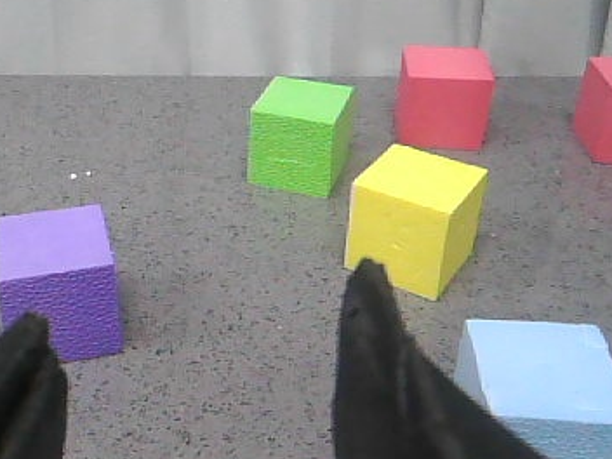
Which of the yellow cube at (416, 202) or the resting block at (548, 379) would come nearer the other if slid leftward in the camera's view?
the resting block
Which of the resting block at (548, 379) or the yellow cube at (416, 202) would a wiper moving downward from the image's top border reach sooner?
the yellow cube
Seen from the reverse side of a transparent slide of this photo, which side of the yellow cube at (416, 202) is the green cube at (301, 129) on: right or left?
right
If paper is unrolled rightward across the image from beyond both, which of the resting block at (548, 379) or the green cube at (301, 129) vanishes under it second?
the resting block
